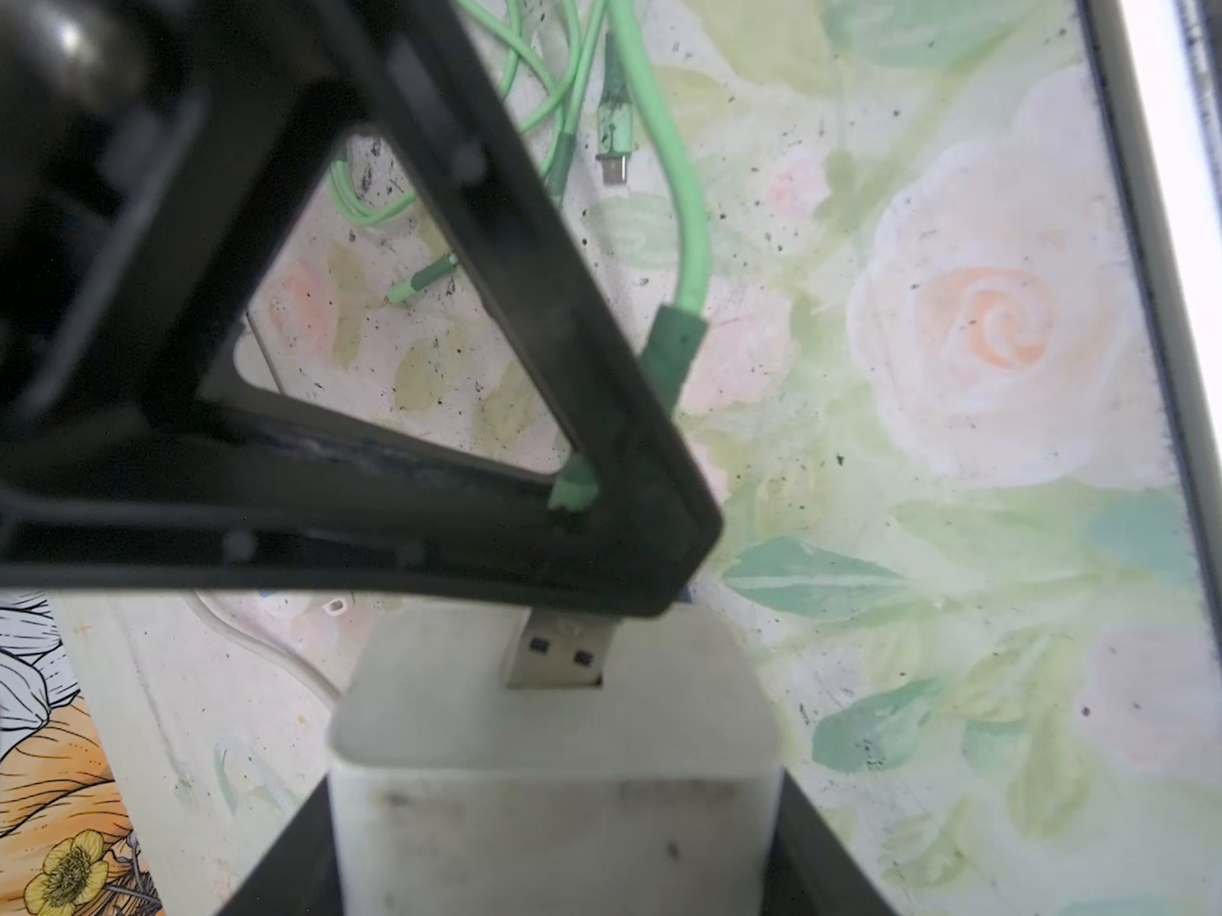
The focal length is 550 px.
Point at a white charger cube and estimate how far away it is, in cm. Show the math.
Location: (553, 768)
Edges: (329, 778), (780, 778)
Apparent size = 780 - 329 = 451 px
Physical size ≈ 5.5 cm
Depth = focal length * physical size / apparent size = 550 * 5.5 / 451 = 6.7 cm
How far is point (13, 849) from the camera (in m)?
0.465
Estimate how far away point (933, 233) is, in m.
0.151
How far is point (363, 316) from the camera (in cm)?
25.3
